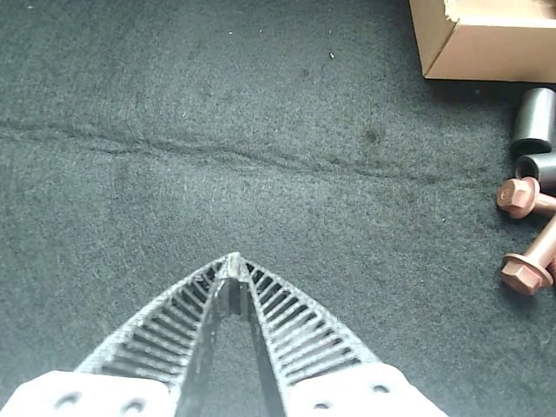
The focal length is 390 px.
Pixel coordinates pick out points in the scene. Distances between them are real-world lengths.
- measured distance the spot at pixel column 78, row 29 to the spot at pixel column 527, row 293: 251 millimetres
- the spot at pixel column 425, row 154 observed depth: 199 millimetres
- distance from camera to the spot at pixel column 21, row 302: 158 millimetres
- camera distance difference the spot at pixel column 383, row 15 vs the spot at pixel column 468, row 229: 50 millimetres
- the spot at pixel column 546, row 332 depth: 168 millimetres
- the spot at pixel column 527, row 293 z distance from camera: 167 millimetres
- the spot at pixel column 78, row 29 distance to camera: 210 millimetres
